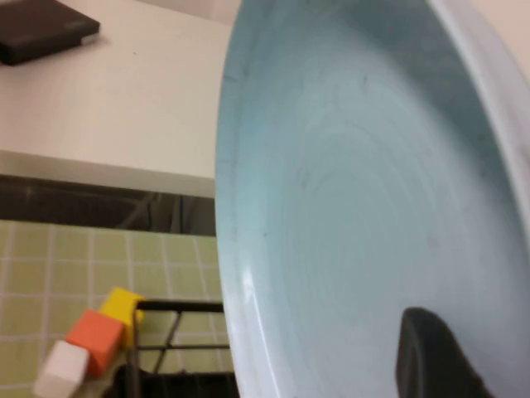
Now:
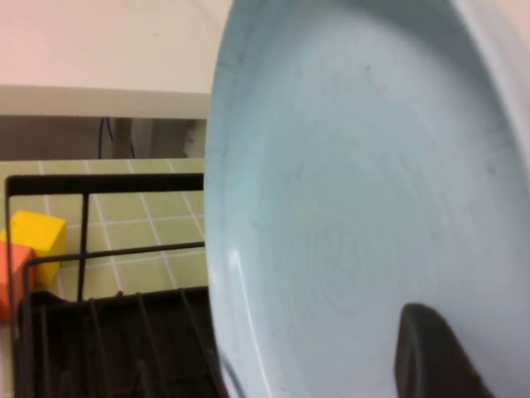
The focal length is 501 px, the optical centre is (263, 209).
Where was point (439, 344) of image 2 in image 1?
on the gripper
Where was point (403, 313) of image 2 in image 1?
on the gripper
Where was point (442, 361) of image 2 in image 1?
on the gripper
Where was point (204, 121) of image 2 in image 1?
hidden
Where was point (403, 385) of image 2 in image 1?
on the gripper
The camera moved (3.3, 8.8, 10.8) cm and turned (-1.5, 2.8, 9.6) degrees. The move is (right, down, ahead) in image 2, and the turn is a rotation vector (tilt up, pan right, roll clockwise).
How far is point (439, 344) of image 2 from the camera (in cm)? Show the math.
Same point in image 1: it moves with the camera, so can't triangulate
Depth by eye ≈ 9.6 cm
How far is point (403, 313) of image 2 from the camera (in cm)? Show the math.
Same point in image 1: it moves with the camera, so can't triangulate
Depth by eye ≈ 11.4 cm
